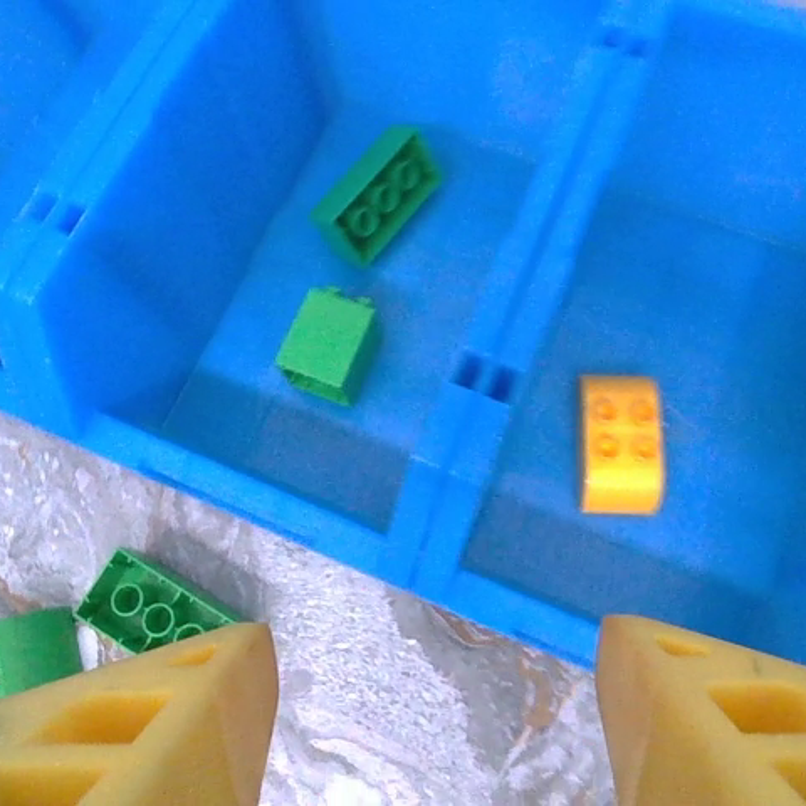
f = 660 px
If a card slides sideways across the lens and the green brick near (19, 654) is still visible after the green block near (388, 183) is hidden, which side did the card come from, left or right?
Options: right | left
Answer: right
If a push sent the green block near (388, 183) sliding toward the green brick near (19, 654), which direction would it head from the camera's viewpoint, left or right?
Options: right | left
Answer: left
